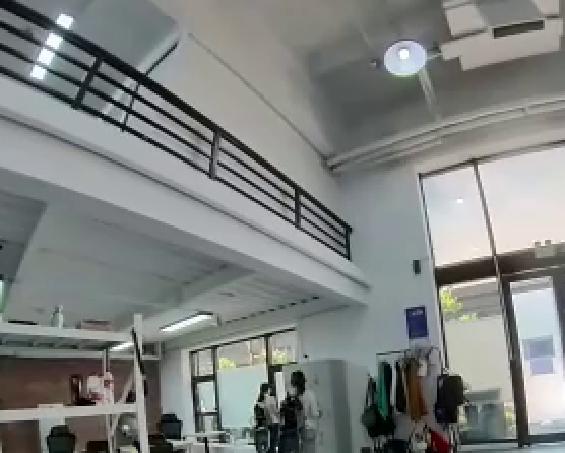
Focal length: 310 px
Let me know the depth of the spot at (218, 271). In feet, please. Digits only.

11.9

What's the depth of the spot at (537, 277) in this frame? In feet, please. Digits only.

10.3

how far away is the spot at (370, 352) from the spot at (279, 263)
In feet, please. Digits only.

6.4

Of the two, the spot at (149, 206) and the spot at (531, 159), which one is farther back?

spot at (531, 159)

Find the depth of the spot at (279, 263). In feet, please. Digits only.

10.3

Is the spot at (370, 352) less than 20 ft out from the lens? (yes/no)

Yes

